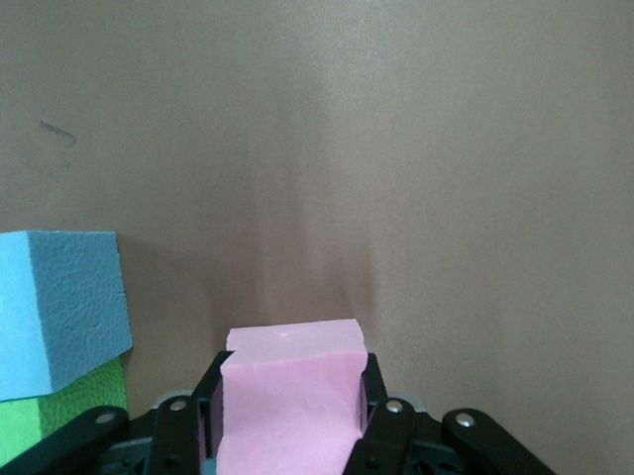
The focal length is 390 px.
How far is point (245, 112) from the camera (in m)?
0.19
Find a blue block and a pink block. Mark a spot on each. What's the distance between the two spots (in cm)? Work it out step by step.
Blue block: pixel (59, 307), depth ~ 14.6 cm
Pink block: pixel (290, 343), depth ~ 15.4 cm
Gap in the image plane ~ 8.9 cm
Depth gap = 15.4 - 14.6 = 0.8 cm
Total distance = sqrt(gap in the image plane**2 + depth gap**2) = sqrt(8.9**2 + 0.8**2) = 8.9 cm
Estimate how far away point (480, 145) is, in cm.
19.4
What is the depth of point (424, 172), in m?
0.19
